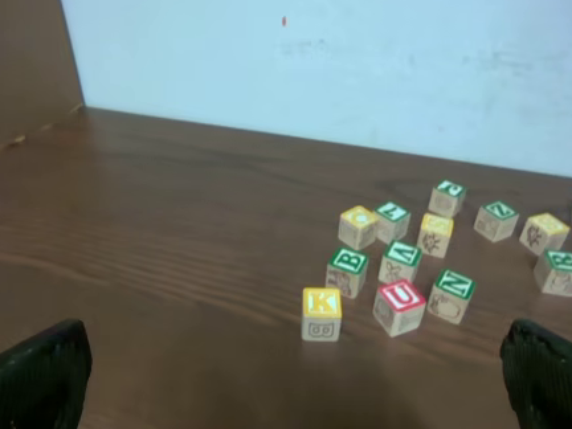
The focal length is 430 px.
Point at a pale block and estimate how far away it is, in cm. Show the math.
Location: (497, 217)
Endpoints: (480, 210), (513, 232)
Size in the image = sqrt((513 - 480)**2 + (232 - 210)**2) = 40 px
Real size ~ 4.3 cm
Depth = focal length * real size / size in the image = 430 * 4.3 / 40 = 46.2 cm
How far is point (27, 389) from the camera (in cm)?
7.5
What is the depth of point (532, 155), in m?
0.588
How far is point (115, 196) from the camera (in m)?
0.511
